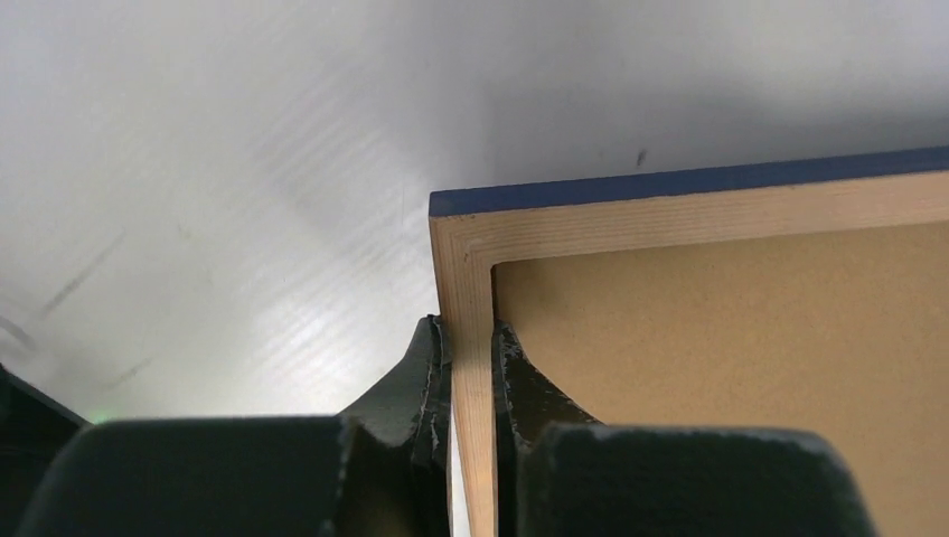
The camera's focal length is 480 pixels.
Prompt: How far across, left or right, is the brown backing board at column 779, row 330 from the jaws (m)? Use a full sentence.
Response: The off-center distance of the brown backing board at column 779, row 330 from the gripper centerline is 0.111 m right.

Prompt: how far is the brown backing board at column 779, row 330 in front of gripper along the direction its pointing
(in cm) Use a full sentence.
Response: Along the tool axis, the brown backing board at column 779, row 330 sits beyond the tool tip by 1.1 cm.

